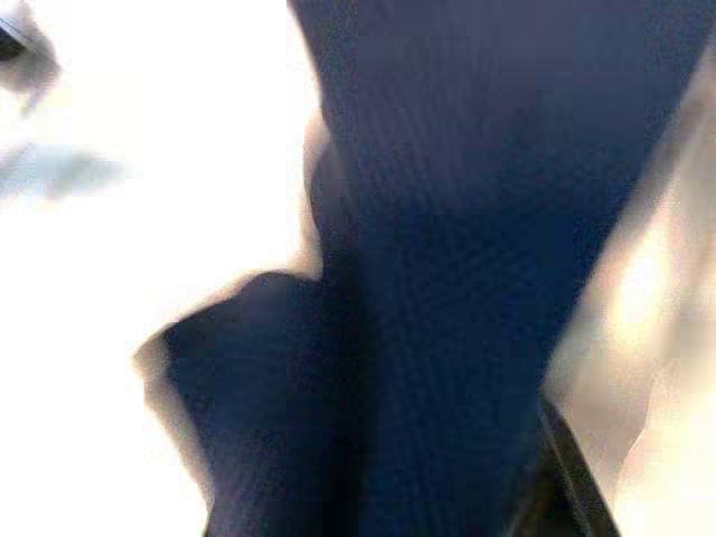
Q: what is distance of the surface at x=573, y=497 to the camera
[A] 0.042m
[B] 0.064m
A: [B] 0.064m
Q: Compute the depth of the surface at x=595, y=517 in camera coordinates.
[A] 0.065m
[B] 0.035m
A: [A] 0.065m
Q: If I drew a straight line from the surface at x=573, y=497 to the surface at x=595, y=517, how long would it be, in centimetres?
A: 0.5cm.
